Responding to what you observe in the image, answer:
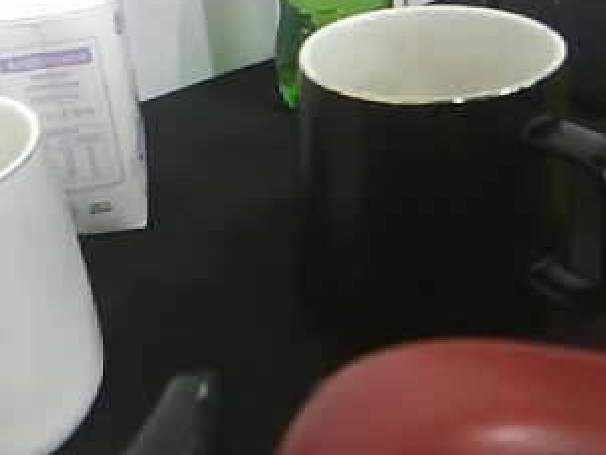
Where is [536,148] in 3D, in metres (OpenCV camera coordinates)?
(0.065, -0.022, 0.282)

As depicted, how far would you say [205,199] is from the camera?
39.8cm

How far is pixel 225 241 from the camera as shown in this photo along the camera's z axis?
0.370 m

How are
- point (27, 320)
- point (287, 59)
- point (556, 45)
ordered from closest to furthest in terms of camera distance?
1. point (27, 320)
2. point (556, 45)
3. point (287, 59)

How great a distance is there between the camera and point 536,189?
29.0 cm

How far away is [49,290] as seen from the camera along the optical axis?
10.39 inches

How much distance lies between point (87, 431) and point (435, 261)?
11.1cm

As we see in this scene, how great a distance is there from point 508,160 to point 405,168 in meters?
0.029

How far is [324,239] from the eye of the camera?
1.007 ft

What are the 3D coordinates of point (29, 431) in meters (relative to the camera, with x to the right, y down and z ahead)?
(-0.073, 0.055, 0.266)

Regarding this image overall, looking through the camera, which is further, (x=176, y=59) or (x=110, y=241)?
(x=176, y=59)

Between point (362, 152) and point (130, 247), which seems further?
point (130, 247)

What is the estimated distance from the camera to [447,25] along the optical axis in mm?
332

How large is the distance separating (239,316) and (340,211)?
5.5cm

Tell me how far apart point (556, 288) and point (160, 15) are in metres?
0.270

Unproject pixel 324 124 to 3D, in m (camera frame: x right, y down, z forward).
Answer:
(0.006, -0.030, 0.293)

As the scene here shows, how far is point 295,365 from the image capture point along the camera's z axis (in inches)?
11.99

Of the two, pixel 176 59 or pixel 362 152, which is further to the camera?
pixel 176 59

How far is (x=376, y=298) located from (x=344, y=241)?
1.9 cm

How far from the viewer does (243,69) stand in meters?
0.520

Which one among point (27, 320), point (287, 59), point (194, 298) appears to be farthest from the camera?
point (287, 59)

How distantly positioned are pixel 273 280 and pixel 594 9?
208mm

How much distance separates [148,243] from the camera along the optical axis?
37.1cm
